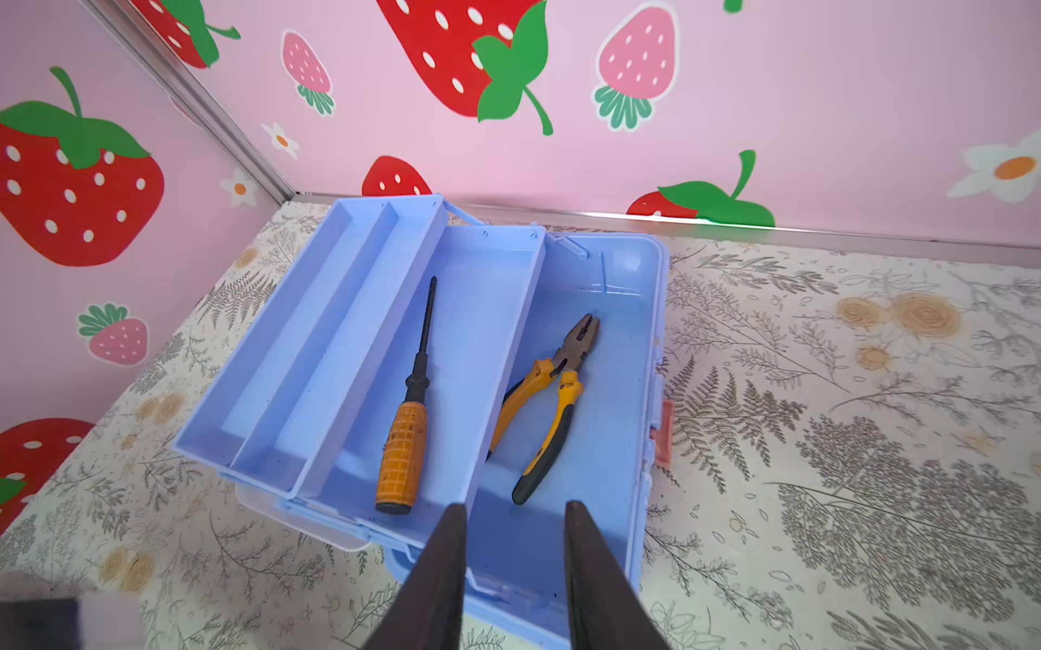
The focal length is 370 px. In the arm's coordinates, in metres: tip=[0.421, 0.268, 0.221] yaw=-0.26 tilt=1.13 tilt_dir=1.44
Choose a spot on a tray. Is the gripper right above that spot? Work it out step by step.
Tray: pixel (315, 314)
Where the gripper would land: (588, 576)
Gap right in the picture ≈ -0.193 m
Gap up in the picture ≈ 0.169 m
Picture right, in the arm's axes = (cos(yaw), sin(yaw)) = (cos(-0.26), sin(-0.26)) = (0.966, -0.257)
Picture up, in the arm's axes = (-sin(yaw), cos(yaw)) = (0.257, 0.966)
Move = gap right * picture right + gap up * picture up = -0.193 * (0.966, -0.257) + 0.169 * (0.257, 0.966) = (-0.143, 0.213) m
Target = tip + move = (0.421, 0.268) + (-0.143, 0.213) = (0.278, 0.481) m
Length of the move = sqrt((-0.143)^2 + 0.213^2) = 0.257 m
Lined up (within 0.02 m)? 0.257 >= 0.02, so no
